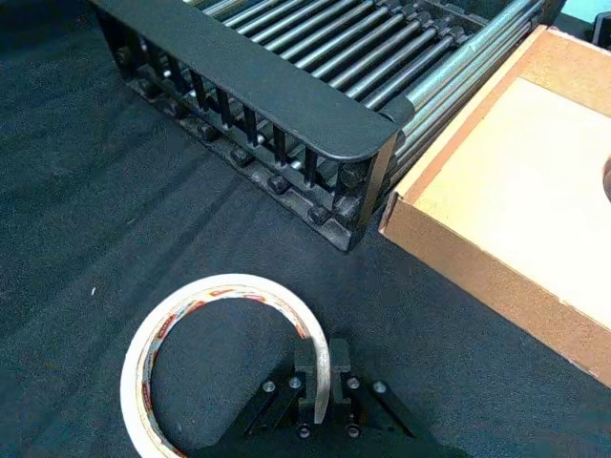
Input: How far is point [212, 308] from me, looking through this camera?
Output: 19.4 cm
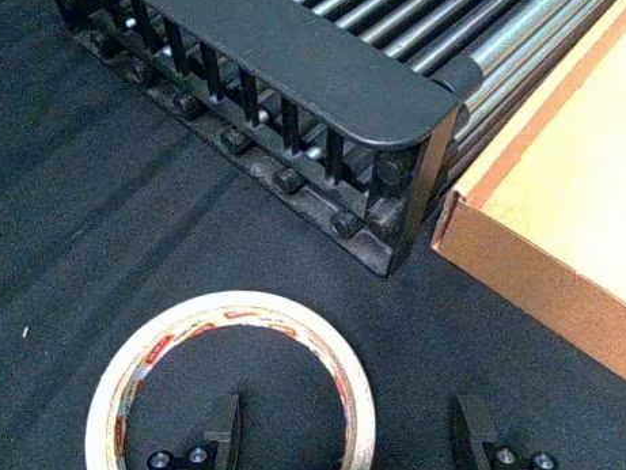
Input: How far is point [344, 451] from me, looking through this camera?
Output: 17.5 cm
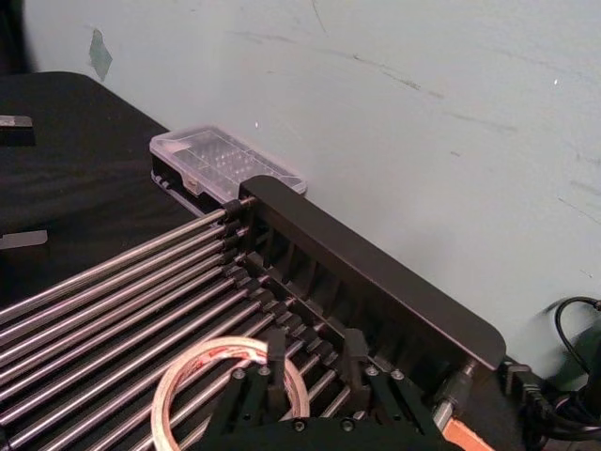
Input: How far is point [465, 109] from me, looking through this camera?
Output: 26.2 cm
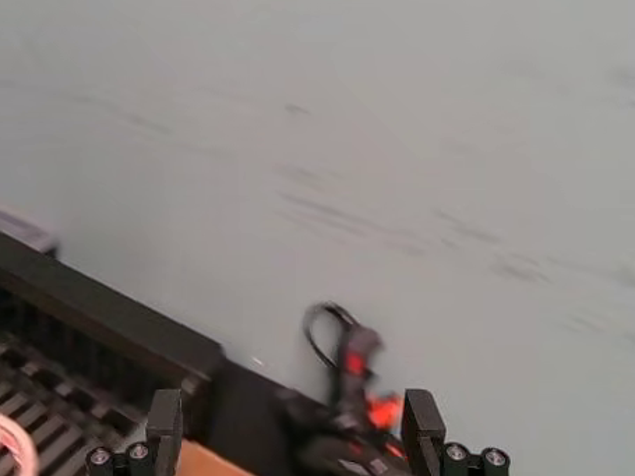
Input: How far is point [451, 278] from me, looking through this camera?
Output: 35.1 cm
